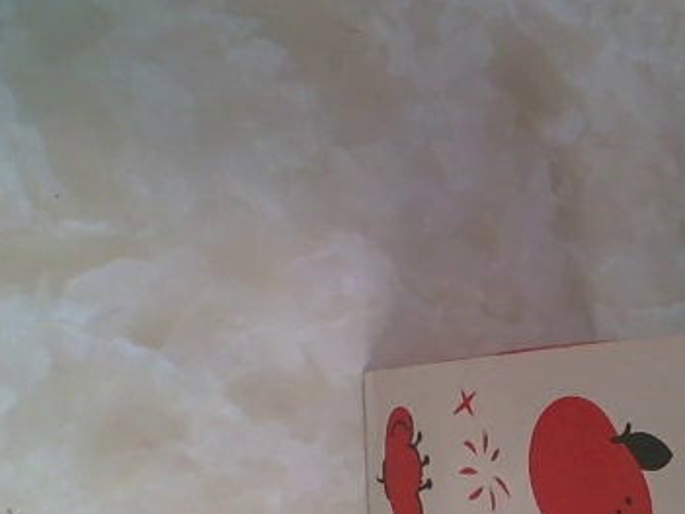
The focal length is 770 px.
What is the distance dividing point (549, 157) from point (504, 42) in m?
0.052

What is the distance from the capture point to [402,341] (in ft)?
0.904

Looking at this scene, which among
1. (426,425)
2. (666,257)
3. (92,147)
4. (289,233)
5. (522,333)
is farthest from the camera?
(666,257)

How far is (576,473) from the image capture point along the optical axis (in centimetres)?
16.4

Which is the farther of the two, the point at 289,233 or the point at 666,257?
the point at 666,257

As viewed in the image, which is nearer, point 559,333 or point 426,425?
point 426,425

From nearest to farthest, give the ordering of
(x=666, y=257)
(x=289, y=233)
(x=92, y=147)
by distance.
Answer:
(x=92, y=147) < (x=289, y=233) < (x=666, y=257)

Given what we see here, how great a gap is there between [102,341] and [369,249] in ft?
0.315

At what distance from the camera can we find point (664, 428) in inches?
5.60

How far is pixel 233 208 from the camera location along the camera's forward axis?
0.261m

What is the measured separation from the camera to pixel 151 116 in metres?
0.256

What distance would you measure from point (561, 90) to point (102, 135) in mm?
192

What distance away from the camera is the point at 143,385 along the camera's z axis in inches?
9.37

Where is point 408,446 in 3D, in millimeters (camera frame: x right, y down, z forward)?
(20, 58, 232)

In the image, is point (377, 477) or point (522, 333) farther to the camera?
point (522, 333)

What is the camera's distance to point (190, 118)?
0.857 feet

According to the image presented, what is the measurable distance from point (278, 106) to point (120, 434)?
122 millimetres

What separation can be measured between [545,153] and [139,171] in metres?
0.165

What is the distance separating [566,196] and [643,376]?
7.14 inches

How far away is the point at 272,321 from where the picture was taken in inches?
10.16

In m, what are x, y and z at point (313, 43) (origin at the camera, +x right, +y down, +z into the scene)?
(-0.010, -0.078, 0.285)

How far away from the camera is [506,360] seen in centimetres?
18.9

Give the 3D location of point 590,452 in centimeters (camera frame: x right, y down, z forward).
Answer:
(5.3, 4.2, 16.1)
